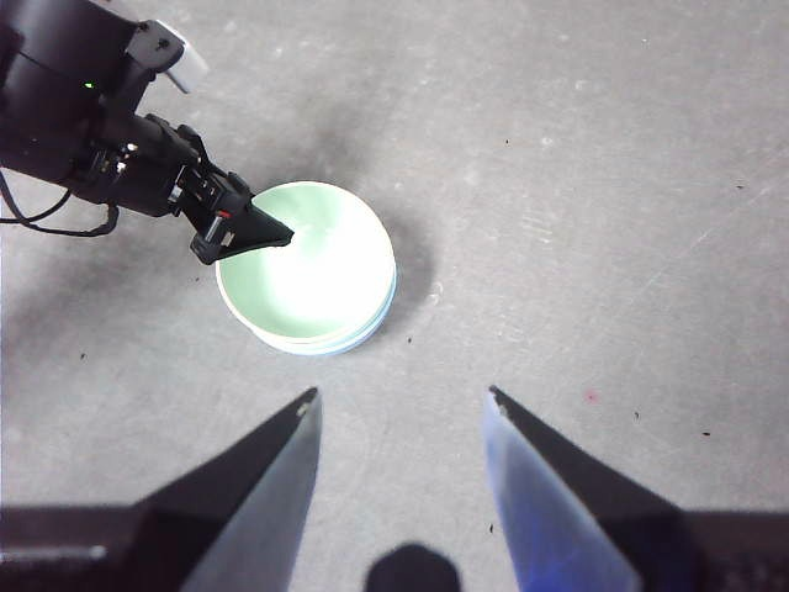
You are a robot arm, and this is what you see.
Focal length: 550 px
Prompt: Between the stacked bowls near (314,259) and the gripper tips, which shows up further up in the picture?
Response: the stacked bowls near (314,259)

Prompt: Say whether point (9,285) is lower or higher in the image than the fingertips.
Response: higher

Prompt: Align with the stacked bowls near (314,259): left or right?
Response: left

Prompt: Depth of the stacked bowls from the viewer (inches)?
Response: 19.7 inches

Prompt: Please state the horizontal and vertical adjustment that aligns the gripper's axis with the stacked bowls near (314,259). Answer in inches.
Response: 3.1 inches to the left, then 3.1 inches down

